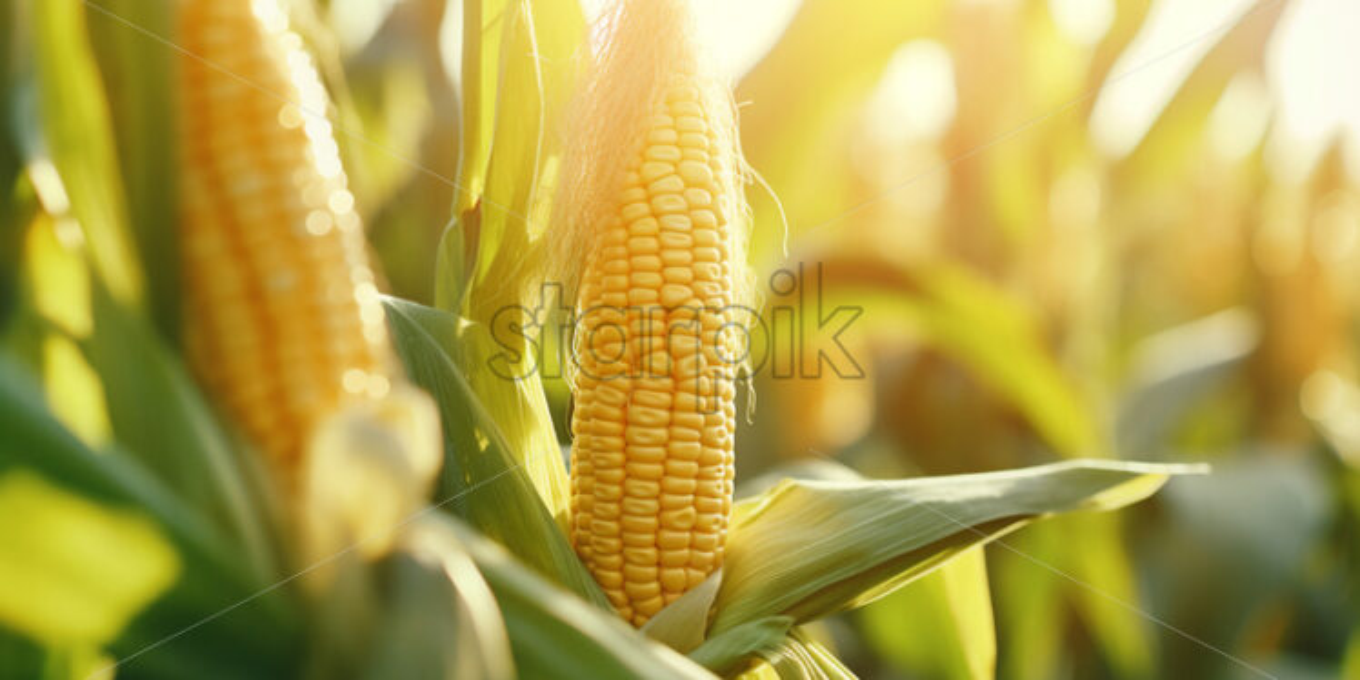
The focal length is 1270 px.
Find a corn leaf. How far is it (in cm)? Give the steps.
Pixel: (893, 530)
Edge pixels: (726, 573), (1195, 468)
Size in the image = sqrt((1195 - 726)**2 + (573 - 468)**2) = 481 px
Real size ~ 14.5 cm
Distance = focal length * real size / size in the image = 1270 * 14.5 / 481 = 38.3 cm
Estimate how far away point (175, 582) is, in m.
0.222
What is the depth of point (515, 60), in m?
0.352
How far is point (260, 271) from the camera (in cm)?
23.2
